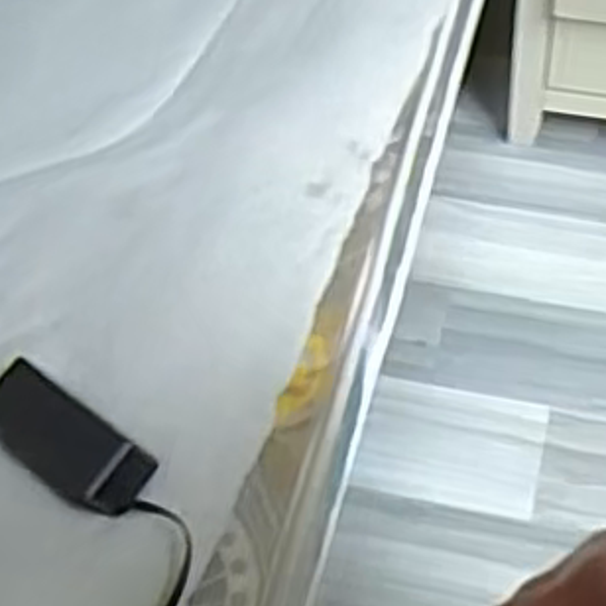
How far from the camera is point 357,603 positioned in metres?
1.314

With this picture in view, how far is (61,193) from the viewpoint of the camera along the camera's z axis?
3.413 feet

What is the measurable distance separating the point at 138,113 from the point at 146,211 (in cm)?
13.0

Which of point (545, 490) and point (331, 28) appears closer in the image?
point (331, 28)

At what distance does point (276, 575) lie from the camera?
87.1 centimetres

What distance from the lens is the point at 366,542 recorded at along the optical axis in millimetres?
1341

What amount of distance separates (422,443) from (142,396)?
0.562 meters

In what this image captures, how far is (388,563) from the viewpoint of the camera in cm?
133.0

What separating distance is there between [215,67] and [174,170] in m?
0.121

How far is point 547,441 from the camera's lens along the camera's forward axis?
4.598 feet

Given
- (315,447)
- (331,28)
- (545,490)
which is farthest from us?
(545,490)

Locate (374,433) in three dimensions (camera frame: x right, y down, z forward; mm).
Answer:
(86, 153, 1417)

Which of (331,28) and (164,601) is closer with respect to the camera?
(164,601)

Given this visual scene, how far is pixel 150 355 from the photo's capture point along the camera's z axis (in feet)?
3.083

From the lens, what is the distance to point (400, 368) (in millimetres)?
1457

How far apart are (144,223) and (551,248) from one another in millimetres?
726

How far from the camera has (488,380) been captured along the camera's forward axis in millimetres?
1451

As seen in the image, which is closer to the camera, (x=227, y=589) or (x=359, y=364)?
(x=227, y=589)

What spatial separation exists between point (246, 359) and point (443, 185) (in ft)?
2.446

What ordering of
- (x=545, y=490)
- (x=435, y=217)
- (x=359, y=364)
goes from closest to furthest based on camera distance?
(x=359, y=364)
(x=545, y=490)
(x=435, y=217)

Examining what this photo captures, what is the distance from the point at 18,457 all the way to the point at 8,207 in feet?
0.838

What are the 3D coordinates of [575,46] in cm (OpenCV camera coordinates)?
(35.3, -33.2, 147.6)

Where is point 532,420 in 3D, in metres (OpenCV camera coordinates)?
(0.276, 0.141, 1.419)
